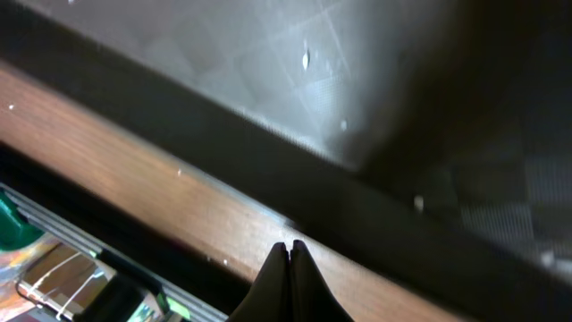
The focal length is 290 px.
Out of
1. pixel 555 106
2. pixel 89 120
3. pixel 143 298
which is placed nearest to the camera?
pixel 555 106

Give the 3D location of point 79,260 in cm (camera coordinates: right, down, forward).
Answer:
(-86.4, 42.8, 121.9)

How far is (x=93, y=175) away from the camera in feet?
0.502

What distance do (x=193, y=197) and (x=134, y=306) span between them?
0.096 metres

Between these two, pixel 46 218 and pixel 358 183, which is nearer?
pixel 358 183

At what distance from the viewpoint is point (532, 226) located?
0.064 meters

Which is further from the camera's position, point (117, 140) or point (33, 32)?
point (117, 140)

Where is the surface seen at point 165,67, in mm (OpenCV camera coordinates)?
(-32, -25, 80)

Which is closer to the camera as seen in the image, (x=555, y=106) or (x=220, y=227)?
(x=555, y=106)

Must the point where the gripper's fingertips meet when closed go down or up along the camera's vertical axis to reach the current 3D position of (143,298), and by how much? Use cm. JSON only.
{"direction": "down", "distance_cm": 4.7}

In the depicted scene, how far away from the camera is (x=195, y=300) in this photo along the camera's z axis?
0.517ft

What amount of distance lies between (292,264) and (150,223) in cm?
11.5

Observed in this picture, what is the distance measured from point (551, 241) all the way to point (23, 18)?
159 mm

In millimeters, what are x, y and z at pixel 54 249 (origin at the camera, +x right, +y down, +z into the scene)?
(-971, 382, 1215)

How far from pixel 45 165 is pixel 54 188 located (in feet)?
0.048

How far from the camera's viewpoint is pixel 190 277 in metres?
0.160

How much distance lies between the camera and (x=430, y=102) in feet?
0.184

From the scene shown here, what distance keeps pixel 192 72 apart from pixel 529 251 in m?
0.095

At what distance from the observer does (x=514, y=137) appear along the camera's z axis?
5.4 cm

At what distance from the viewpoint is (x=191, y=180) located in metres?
0.112

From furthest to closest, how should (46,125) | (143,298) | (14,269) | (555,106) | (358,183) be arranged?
(14,269)
(143,298)
(46,125)
(358,183)
(555,106)

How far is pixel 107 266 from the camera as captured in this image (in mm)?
166

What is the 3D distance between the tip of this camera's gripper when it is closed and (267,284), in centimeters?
3.0

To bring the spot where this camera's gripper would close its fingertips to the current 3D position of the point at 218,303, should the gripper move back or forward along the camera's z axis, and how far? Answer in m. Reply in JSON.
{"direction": "forward", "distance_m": 0.060}

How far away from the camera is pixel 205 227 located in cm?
13.6

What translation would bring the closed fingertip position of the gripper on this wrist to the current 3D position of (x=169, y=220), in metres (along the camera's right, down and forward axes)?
(-0.058, -0.004, 0.053)
